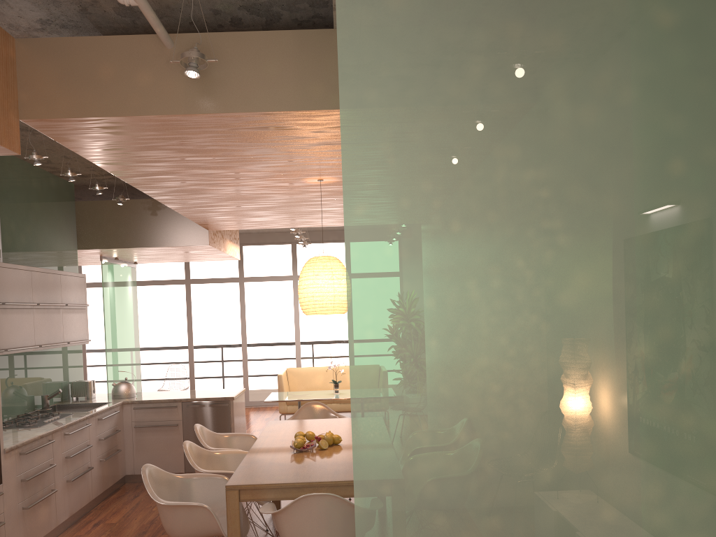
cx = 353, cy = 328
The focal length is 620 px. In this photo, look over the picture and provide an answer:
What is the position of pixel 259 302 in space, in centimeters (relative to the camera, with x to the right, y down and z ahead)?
(-180, -50, 1176)

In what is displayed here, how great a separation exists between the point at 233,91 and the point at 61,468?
12.1 feet

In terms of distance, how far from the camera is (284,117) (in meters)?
3.19

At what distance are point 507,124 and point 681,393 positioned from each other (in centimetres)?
108

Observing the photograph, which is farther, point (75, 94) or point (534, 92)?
point (75, 94)

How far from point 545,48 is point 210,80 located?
5.66 feet

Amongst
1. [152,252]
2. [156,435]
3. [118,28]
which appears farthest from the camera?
[152,252]

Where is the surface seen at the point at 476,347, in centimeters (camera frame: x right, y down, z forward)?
(41, 6, 208)

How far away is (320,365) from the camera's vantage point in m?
11.8

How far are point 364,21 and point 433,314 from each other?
998mm

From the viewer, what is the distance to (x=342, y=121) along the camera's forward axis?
2.05 meters

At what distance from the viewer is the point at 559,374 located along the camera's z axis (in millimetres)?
2082

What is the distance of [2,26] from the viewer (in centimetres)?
336

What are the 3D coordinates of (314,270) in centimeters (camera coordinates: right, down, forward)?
(-29, -43, 460)

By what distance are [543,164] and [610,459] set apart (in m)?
1.02

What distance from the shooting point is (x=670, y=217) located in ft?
6.80

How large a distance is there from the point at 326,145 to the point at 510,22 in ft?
6.01

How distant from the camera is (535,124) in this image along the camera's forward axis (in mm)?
2058

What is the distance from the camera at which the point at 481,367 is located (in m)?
2.08

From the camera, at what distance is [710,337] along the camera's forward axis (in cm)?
209

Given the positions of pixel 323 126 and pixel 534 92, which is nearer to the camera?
pixel 534 92

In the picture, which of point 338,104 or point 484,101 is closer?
point 484,101

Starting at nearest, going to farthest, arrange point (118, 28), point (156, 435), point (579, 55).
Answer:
point (579, 55) → point (118, 28) → point (156, 435)
